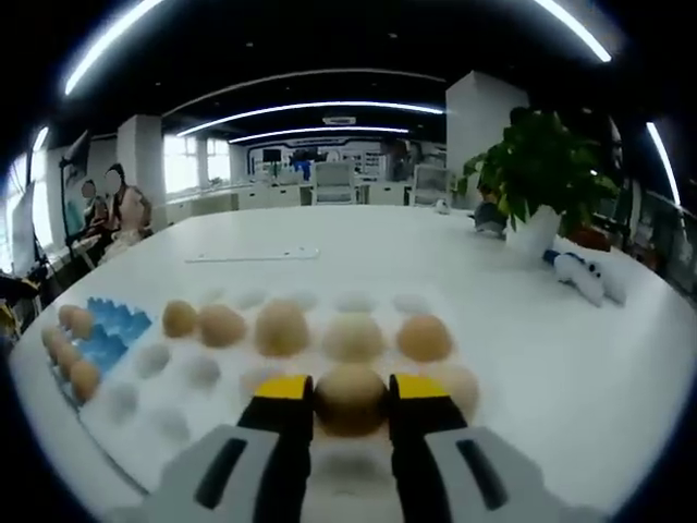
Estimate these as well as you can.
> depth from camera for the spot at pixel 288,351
14.5 centimetres.
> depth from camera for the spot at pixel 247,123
479.8 centimetres.
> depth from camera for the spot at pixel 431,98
370.9 centimetres.
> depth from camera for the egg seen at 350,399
9.1 centimetres.
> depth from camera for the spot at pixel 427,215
77.9 centimetres.
